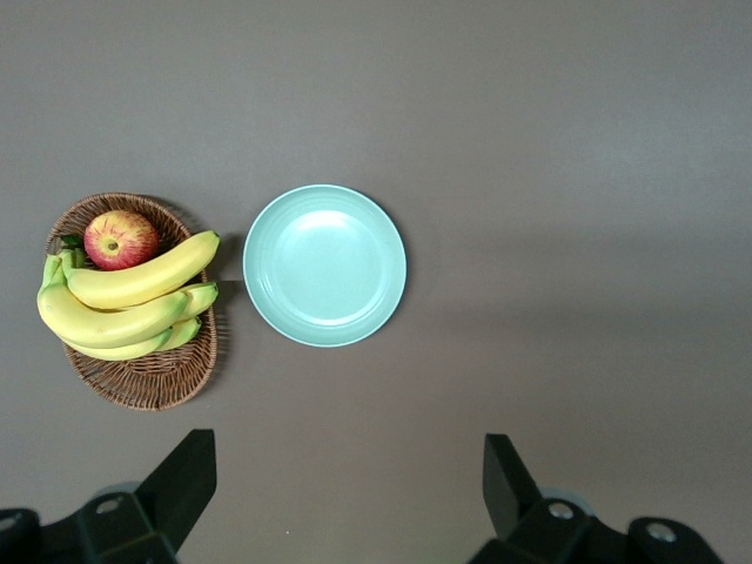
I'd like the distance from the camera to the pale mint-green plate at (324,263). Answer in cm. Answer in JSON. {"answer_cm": 56.8}
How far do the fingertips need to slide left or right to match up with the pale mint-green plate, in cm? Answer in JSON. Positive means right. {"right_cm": -5.9}
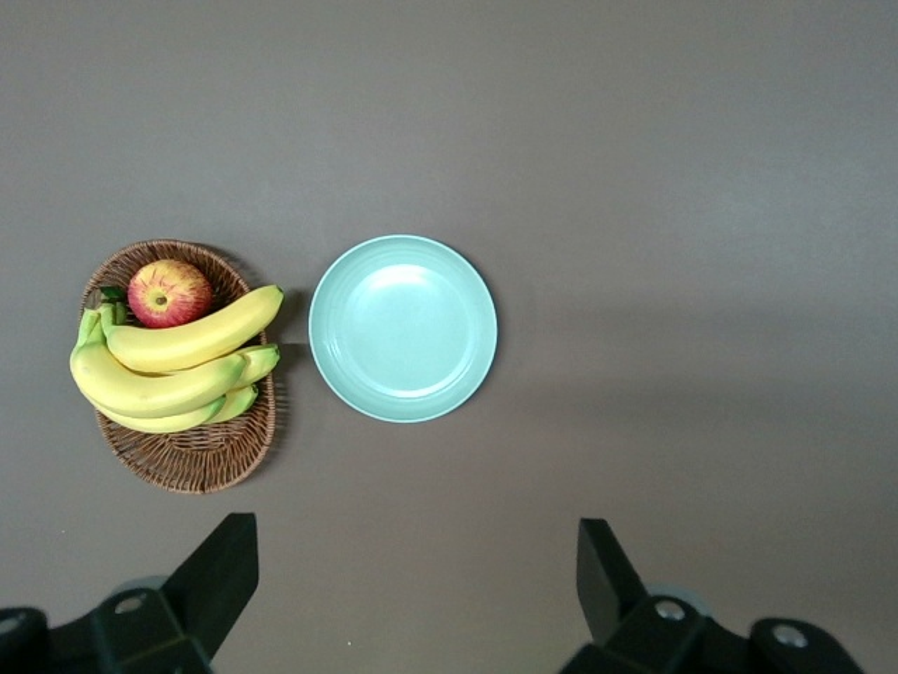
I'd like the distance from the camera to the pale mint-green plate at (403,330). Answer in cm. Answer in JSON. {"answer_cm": 58.9}
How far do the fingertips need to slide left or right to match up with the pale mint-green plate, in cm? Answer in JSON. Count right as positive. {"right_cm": -4.4}
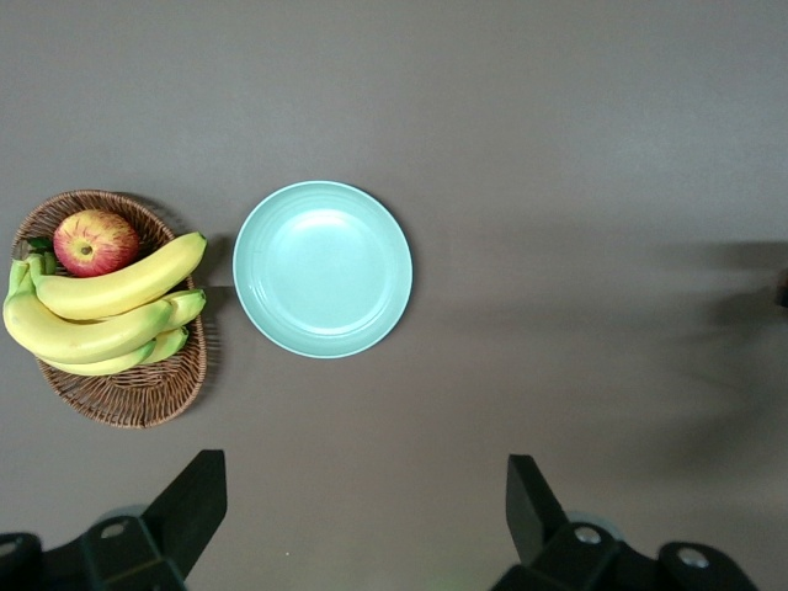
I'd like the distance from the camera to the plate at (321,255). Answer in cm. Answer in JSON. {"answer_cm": 54.0}
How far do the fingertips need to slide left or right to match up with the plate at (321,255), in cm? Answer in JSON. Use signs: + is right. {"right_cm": -7.6}
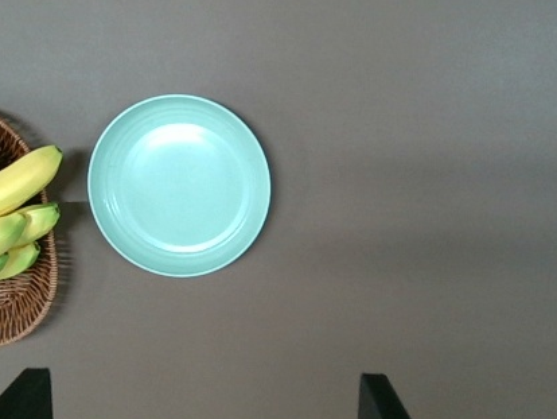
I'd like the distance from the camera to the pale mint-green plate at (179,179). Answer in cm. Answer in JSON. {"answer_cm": 58.0}
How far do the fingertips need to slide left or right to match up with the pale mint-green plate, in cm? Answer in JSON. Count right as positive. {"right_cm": -5.7}
